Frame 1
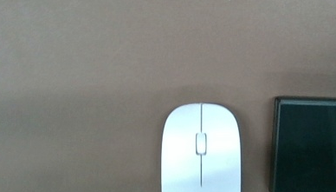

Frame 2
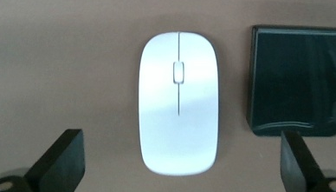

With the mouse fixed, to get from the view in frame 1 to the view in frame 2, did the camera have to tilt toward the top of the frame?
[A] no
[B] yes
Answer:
A
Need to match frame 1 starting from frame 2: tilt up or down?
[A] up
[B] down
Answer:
A
